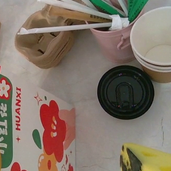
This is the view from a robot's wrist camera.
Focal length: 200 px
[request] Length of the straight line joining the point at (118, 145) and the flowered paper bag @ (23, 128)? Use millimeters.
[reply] They're about 197mm apart.
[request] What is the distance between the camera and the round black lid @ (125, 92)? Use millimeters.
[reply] It's roughly 366mm from the lens.
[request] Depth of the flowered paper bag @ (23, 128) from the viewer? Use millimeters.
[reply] Estimated at 230mm.
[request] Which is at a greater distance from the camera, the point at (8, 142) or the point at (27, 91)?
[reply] The point at (27, 91) is farther.
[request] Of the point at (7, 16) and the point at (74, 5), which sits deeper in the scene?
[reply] The point at (7, 16) is the farther one.
